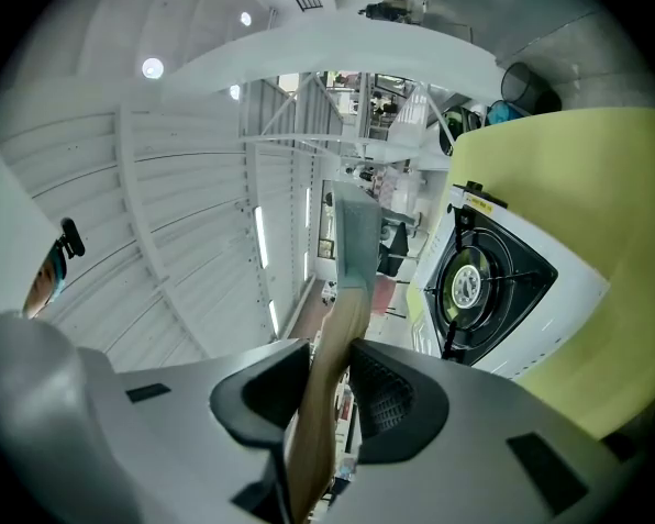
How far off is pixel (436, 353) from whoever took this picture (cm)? 24.3 centimeters
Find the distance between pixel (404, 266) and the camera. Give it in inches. 103.6 inches
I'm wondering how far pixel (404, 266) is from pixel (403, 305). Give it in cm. 70.2 centimeters
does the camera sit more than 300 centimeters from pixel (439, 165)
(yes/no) No
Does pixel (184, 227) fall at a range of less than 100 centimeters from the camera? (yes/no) No
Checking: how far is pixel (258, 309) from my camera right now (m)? 3.788 meters
